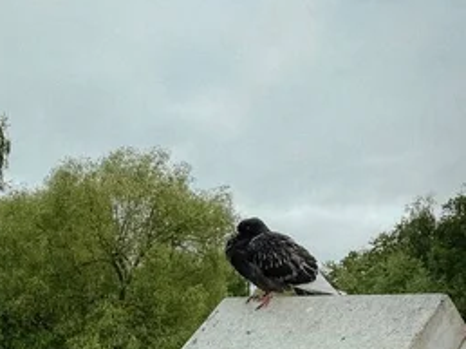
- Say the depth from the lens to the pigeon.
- About 2.95 m
